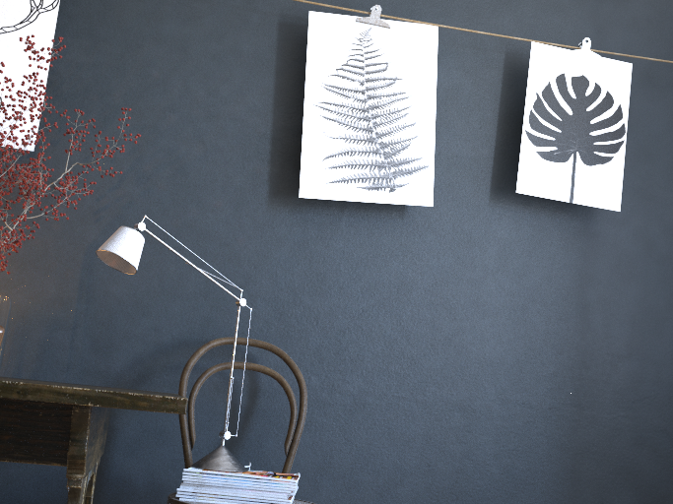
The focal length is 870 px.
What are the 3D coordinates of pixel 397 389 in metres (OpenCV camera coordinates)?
(0.21, 0.47, 2.97)

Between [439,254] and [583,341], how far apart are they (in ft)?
2.02

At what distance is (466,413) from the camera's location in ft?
9.85

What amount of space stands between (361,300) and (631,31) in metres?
1.51

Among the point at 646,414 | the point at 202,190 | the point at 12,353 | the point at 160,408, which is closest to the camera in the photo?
the point at 160,408

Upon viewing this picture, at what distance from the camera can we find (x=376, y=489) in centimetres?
290

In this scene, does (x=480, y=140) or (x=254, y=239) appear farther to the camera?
(x=480, y=140)

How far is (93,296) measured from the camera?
2811mm

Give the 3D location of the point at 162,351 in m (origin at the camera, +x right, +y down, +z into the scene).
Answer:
(-0.56, 0.32, 2.83)

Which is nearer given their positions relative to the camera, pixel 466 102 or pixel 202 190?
pixel 202 190

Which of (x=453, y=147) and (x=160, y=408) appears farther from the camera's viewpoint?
(x=453, y=147)

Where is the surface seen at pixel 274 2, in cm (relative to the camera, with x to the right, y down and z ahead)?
(-22, -88, 308)

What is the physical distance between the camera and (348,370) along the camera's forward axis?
294 centimetres

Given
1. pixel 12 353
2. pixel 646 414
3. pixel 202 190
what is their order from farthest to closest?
pixel 646 414 → pixel 202 190 → pixel 12 353

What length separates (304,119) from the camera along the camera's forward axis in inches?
116

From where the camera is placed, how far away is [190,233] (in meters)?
2.90

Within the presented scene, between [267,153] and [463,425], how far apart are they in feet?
3.78

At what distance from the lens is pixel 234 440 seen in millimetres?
2832

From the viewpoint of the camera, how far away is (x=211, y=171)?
9.67 feet

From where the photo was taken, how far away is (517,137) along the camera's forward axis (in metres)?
3.20

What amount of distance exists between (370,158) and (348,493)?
3.68 ft

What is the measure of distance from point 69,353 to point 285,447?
0.75 meters

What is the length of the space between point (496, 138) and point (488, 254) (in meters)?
0.43
